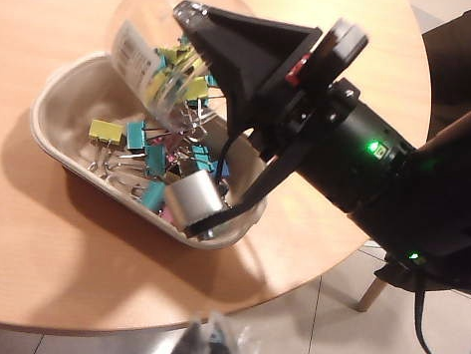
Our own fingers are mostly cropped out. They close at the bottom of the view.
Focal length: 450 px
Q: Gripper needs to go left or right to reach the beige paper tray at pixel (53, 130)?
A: Left.
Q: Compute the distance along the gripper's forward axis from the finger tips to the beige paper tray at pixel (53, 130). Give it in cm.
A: 25.0 centimeters.
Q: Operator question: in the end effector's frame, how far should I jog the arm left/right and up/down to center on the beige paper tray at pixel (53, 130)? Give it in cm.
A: Left 14.2 centimeters and down 7.3 centimeters.
